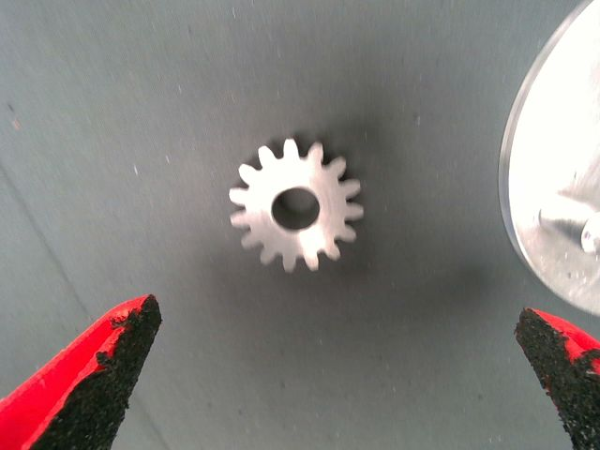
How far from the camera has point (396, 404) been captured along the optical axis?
6.54 inches

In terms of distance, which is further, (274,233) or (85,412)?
(274,233)

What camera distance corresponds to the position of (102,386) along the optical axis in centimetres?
6.9

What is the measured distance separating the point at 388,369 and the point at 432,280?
0.046 metres

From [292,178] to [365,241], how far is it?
4.7 centimetres

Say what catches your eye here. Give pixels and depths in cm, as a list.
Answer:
- loose gear [296,208]: 13.5 cm

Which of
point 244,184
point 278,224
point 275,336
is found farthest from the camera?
point 275,336

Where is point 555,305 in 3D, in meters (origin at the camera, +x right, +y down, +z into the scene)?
(0.104, 0.032, 0.150)

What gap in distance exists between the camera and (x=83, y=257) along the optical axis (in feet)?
0.468

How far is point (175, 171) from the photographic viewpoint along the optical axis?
0.132 m

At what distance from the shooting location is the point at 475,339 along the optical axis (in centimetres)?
15.6

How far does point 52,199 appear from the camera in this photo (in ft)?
0.443

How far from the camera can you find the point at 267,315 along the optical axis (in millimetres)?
152

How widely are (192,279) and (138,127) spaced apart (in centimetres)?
6.1

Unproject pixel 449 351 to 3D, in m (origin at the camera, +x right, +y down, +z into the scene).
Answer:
(0.062, 0.053, 0.158)

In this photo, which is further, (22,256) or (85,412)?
(22,256)

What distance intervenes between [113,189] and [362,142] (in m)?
0.093

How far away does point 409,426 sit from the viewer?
6.69 inches
